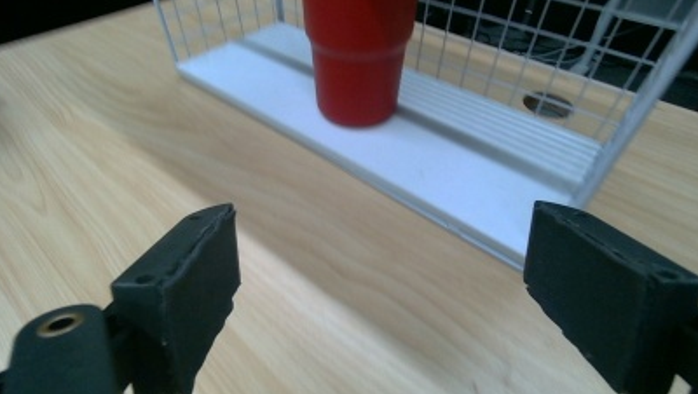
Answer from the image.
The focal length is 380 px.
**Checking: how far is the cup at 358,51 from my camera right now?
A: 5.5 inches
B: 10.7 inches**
B: 10.7 inches

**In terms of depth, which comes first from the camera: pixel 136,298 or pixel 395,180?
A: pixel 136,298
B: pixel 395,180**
A: pixel 136,298

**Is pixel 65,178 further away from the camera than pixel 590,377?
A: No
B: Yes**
B: Yes

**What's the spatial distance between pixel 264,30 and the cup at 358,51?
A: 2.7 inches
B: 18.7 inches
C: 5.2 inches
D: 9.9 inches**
D: 9.9 inches

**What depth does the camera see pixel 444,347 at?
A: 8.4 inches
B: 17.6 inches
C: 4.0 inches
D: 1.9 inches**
A: 8.4 inches

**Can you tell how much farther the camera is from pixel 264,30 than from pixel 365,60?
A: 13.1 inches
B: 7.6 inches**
B: 7.6 inches

